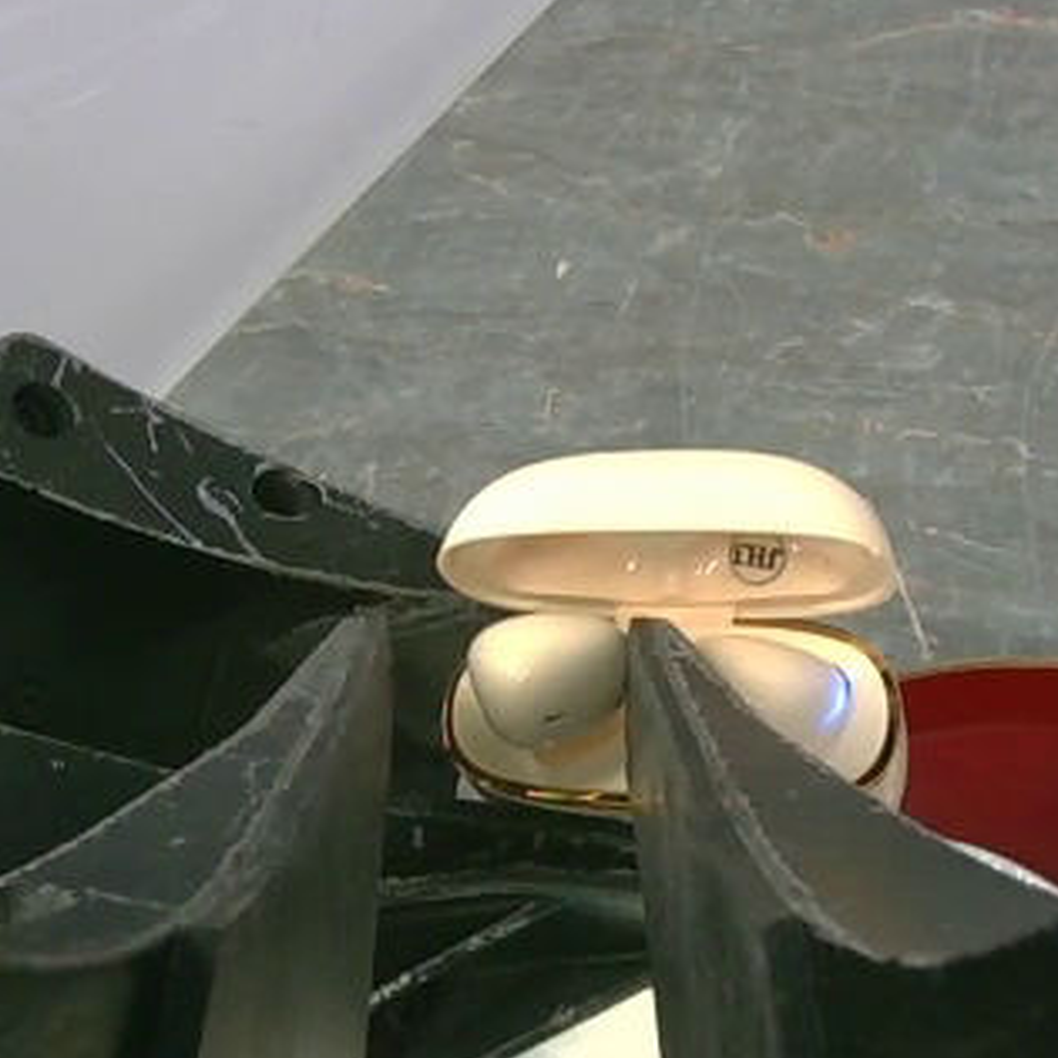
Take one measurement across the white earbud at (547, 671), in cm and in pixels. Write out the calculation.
Actual size ≈ 1.5 cm
Opposite edges: (547, 616), (547, 743)
Size in pixels = 743 − 616 = 127 px
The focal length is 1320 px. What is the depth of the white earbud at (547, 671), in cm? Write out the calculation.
Depth = focal length × actual size ÷ size in pixels = 1320 × 1.5 ÷ 127 = 15.6 cm
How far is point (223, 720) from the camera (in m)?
0.18
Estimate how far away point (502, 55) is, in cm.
73.5
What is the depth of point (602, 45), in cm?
70.5
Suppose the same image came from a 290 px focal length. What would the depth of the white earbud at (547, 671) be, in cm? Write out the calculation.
Depth = focal length × actual size ÷ size in pixels = 290 × 1.5 ÷ 127 = 3.4 cm
